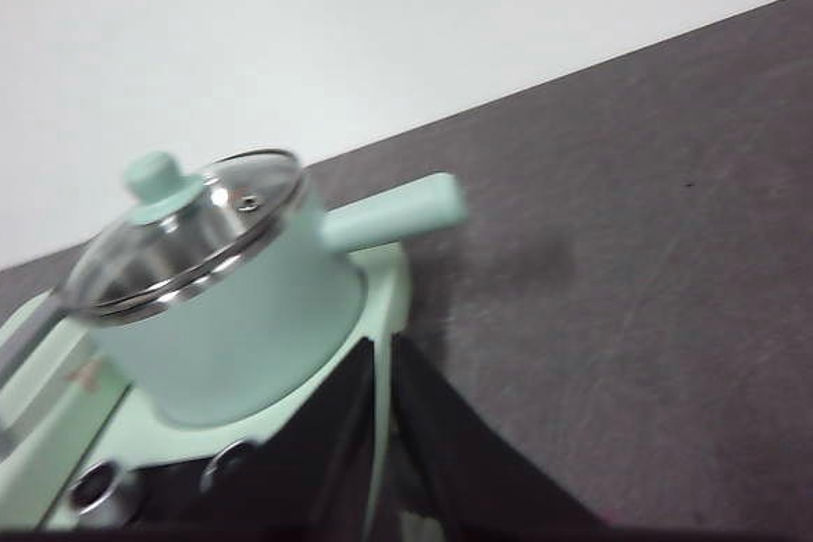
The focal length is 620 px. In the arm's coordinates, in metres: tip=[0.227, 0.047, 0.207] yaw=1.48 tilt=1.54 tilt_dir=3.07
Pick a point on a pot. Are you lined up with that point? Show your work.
Pot: pixel (218, 292)
Going straight down, the gripper lands: below the picture
Offset right in the picture: about -0.112 m
Offset up in the picture: about 0.168 m
Picture right, in the arm's axes = (cos(yaw), sin(yaw)) = (cos(1.48), sin(1.48)) = (0.091, 0.996)
Picture up, in the arm's axes = (-sin(yaw), cos(yaw)) = (-0.996, 0.091)
Move = offset right * picture right + offset up * picture up = -0.112 * (0.091, 0.996) + 0.168 * (-0.996, 0.091) = (-0.178, -0.096) m
New position = tip + move = (0.227, 0.047) + (-0.178, -0.096) = (0.049, -0.049) m
Distance to move = sqrt((-0.178)^2 + (-0.096)^2) = 0.202 m
Lined up (within 0.02 m)? 0.202 >= 0.02, so no
